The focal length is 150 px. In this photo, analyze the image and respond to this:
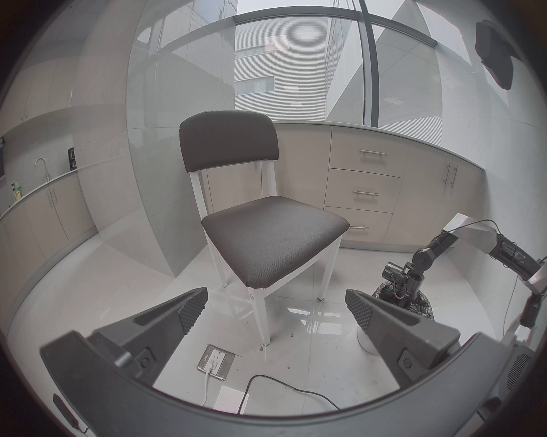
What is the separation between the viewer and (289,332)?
51.8cm

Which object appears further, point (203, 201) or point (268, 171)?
point (268, 171)

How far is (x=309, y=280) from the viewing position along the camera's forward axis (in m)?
0.77

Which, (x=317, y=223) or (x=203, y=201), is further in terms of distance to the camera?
(x=203, y=201)

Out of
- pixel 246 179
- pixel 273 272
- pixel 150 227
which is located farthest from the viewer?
pixel 246 179

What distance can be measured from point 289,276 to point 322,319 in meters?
0.44

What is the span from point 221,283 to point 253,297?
1.795 ft

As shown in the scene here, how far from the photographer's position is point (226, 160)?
1.592ft

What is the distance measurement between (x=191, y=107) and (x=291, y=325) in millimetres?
1250

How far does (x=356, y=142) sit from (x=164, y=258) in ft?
3.85

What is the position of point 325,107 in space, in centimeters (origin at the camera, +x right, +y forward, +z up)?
(43.8, 102.9, 94.7)

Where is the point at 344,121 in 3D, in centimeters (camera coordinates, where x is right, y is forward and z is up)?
(59.0, 103.2, 81.7)

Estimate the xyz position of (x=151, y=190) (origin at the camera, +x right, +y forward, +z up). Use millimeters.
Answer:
(-563, 548, 128)

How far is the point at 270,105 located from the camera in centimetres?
111.5

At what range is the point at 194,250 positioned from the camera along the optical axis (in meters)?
0.91

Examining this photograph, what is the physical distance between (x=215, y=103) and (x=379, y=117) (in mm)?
1254

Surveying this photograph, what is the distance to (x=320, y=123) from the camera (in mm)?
642

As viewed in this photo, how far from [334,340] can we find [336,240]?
0.44 metres

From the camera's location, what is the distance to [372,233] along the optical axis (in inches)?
33.53

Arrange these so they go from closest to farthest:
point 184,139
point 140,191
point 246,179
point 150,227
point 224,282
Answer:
point 184,139 → point 140,191 → point 150,227 → point 224,282 → point 246,179

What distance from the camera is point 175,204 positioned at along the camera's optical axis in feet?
2.35

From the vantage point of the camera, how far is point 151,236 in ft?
1.98

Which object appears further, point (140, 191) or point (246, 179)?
point (246, 179)
